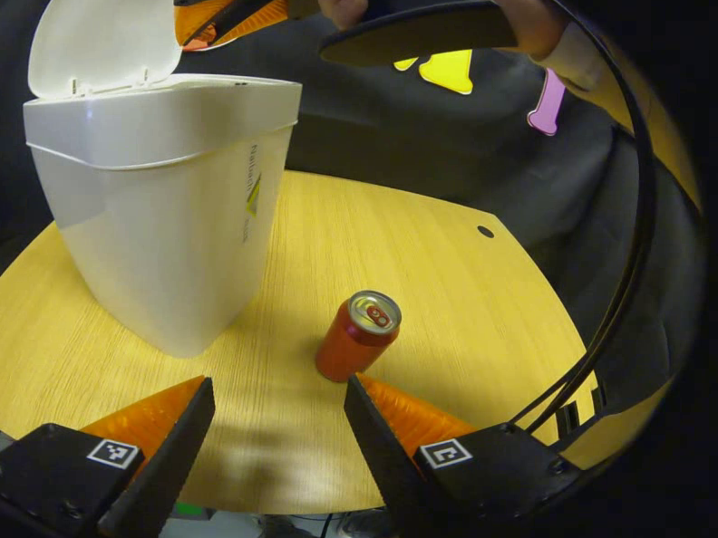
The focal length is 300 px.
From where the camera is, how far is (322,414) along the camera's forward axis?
0.828ft

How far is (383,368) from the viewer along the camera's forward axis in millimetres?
320

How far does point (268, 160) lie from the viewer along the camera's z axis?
8.30 inches

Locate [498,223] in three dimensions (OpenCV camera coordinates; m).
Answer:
(0.437, -0.152, 0.814)

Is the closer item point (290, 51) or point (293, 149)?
point (290, 51)

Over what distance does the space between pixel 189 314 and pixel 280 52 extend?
1.899ft

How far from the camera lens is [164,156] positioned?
0.343 ft

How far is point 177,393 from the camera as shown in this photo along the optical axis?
103 millimetres

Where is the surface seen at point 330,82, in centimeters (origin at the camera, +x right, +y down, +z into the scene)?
(-3.1, -43.5, 48.4)

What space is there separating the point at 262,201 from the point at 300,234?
23.6 cm

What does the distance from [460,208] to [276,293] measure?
637mm

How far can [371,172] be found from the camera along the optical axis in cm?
68.3

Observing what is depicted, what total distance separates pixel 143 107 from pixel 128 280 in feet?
0.455

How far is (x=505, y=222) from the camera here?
32.87 inches

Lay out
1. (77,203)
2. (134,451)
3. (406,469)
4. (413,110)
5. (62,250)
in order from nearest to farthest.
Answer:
(134,451)
(406,469)
(77,203)
(62,250)
(413,110)

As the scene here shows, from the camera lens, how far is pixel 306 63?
443 mm

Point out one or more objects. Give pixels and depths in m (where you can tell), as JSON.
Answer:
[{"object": "black cable", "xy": [624, 296]}, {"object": "orange pop can", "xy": [357, 335], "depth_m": 0.233}, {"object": "round wooden table", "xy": [434, 296], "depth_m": 0.452}, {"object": "white garbage bin", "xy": [166, 206], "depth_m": 0.126}]

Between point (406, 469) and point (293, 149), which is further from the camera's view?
point (293, 149)
